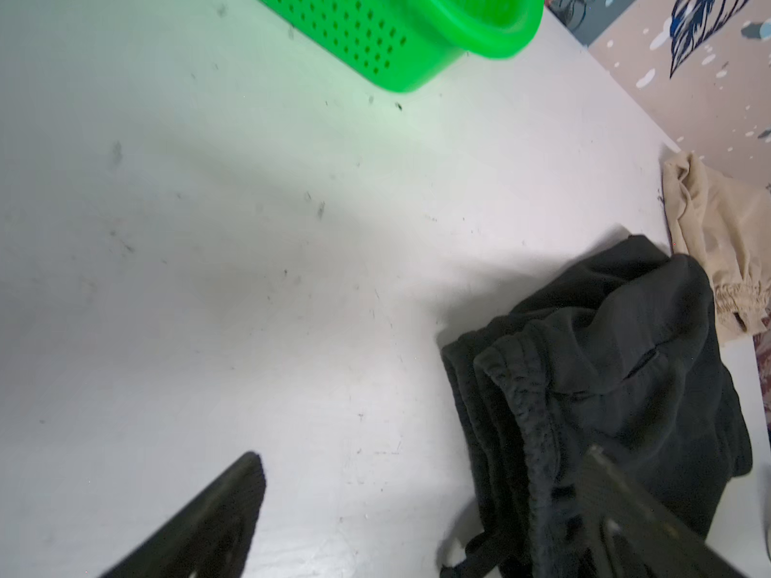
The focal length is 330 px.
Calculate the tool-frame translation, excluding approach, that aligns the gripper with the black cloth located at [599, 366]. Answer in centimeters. right by 11.8 centimeters / down by 5.1 centimeters
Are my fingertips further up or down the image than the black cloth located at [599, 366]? down
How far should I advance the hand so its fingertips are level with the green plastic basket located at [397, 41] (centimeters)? 17.5 centimeters
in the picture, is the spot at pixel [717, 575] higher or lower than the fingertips lower
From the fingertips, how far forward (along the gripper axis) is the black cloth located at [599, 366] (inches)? 4.0 inches
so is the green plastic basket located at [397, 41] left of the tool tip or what yes
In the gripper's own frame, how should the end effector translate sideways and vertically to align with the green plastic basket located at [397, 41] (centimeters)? left by 1.0 centimeters / up by 12.1 centimeters
